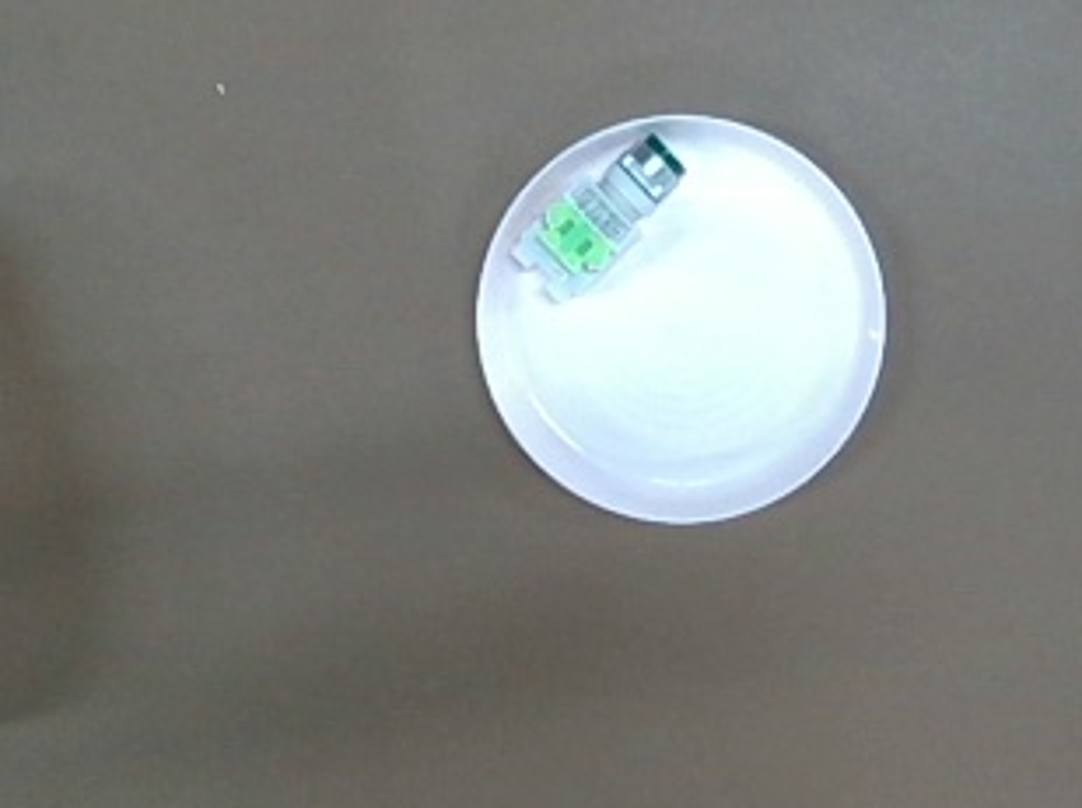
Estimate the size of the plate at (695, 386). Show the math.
Real size ≈ 18.5 cm
Edge pixels: (477, 320), (884, 320)
Apparent size = 884 - 477 = 407 px
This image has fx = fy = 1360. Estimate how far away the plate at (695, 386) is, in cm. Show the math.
Distance from the camera = focal length * real size / apparent size = 1360 * 18.5 / 407 = 61.8 cm
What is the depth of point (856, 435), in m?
0.635
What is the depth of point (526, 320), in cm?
62.6
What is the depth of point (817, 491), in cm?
63.8
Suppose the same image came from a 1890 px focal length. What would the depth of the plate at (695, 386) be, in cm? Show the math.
Distance from the camera = focal length * real size / apparent size = 1890 * 18.5 / 407 = 85.9 cm
